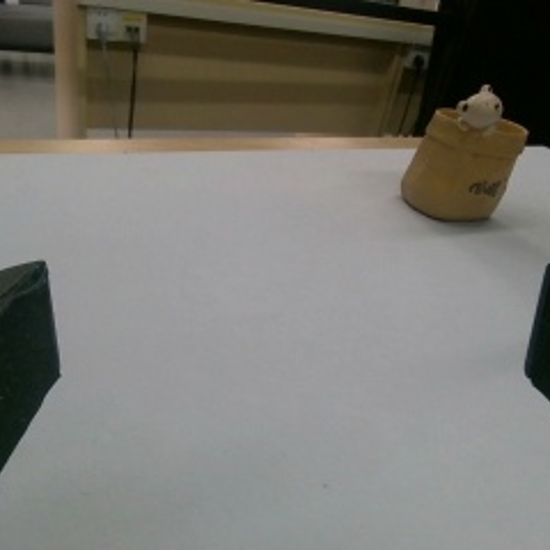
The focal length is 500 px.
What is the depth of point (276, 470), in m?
0.19
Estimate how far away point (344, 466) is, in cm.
19.3
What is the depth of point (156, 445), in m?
0.19
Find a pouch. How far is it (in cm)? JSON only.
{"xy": [457, 173], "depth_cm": 39.6}
